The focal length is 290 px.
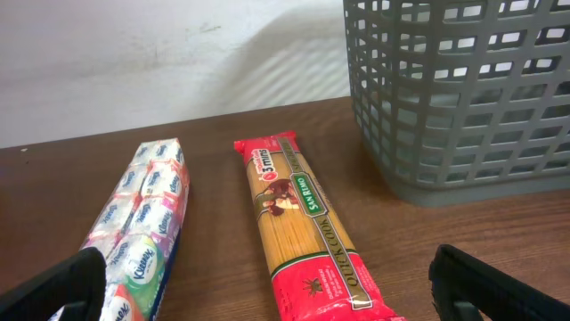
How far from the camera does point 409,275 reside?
0.269 meters

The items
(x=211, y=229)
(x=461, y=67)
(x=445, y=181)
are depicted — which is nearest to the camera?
(x=461, y=67)

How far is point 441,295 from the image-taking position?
0.090 m

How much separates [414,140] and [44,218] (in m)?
0.477

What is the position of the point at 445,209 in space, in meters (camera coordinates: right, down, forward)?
(0.186, 0.055, 0.334)

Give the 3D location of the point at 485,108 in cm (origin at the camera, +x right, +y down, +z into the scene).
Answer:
(17.3, -4.6, 24.7)

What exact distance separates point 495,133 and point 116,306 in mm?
341

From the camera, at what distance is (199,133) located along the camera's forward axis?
0.558 metres

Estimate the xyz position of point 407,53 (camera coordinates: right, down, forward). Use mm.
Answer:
(102, -91, 241)

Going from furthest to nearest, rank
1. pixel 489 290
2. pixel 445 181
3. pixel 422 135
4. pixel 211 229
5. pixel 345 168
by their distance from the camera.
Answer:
pixel 345 168 → pixel 211 229 → pixel 445 181 → pixel 422 135 → pixel 489 290

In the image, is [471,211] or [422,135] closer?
[422,135]

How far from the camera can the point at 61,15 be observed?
1.596 ft

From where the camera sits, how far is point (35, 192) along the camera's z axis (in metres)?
0.443

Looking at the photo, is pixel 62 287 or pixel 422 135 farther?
pixel 422 135

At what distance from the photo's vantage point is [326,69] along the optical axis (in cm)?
60.2

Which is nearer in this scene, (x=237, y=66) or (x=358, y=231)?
(x=358, y=231)

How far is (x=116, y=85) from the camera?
556 mm

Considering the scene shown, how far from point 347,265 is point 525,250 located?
7.21 inches

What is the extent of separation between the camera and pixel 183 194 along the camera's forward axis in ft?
1.137

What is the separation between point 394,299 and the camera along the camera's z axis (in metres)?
0.252

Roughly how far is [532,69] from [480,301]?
0.263 m

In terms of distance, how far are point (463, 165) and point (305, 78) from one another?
387mm

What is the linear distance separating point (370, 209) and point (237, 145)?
0.720ft
